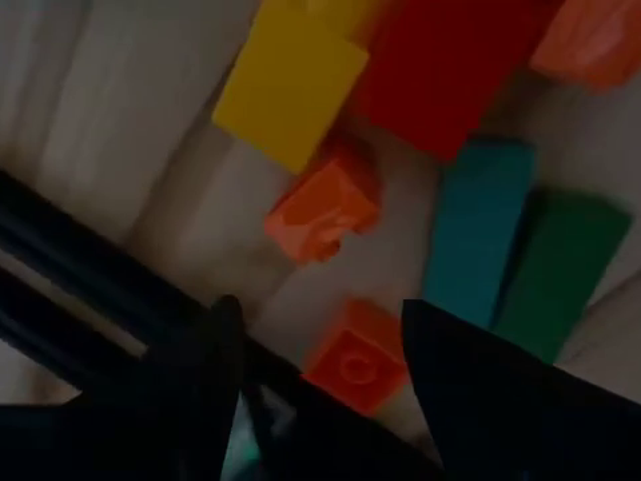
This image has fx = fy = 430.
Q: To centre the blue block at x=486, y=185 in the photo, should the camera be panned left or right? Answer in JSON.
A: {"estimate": "right"}
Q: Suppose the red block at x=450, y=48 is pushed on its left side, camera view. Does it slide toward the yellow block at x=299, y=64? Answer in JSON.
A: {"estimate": "no"}
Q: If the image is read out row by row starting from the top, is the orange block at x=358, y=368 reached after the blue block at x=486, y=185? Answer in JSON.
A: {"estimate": "yes"}
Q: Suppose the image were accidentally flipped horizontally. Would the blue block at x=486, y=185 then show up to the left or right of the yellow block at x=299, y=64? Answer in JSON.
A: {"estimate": "left"}
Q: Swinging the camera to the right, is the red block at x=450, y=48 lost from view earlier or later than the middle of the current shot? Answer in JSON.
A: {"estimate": "later"}
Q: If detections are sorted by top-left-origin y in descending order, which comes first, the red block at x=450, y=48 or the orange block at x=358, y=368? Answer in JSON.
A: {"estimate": "the orange block"}
